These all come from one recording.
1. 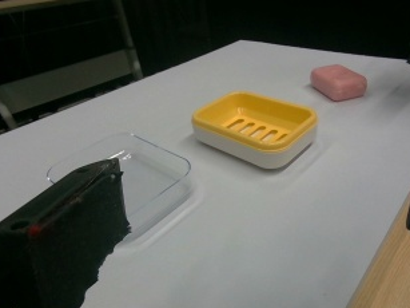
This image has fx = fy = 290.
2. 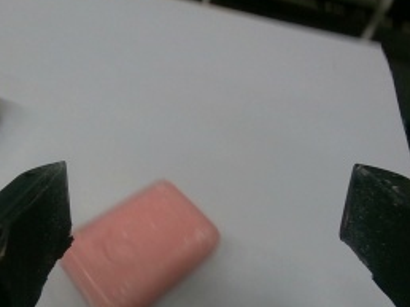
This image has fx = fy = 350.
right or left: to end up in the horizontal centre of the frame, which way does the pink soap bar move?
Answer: Right.
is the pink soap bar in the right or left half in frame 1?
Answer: Right.
